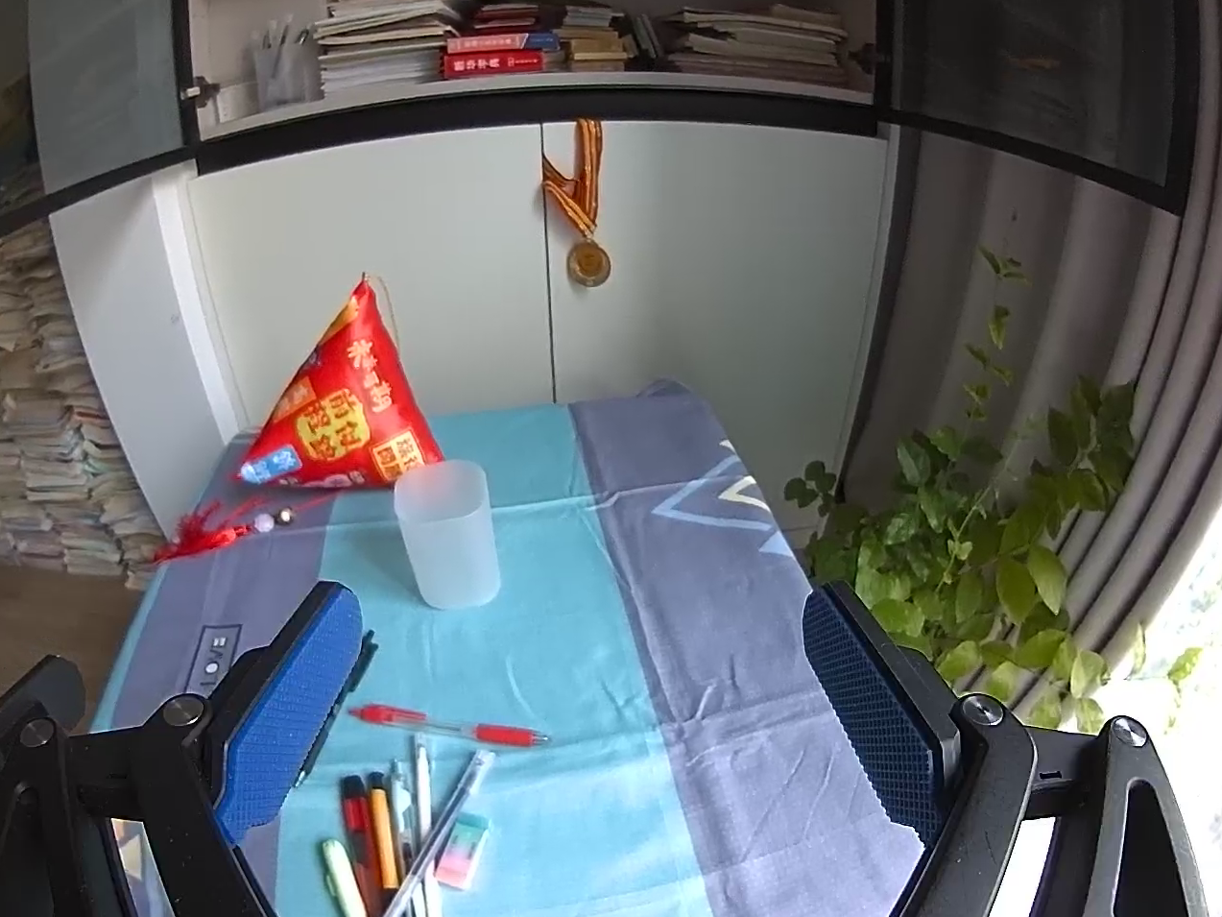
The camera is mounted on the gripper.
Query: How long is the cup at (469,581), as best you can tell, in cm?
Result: 11.2 cm
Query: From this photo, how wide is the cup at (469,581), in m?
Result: 0.065 m
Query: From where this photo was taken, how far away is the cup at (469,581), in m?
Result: 0.427 m
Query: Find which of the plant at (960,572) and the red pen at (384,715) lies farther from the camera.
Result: the plant
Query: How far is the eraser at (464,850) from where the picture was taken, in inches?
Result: 10.6 in
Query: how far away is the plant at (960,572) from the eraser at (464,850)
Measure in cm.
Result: 60.2 cm
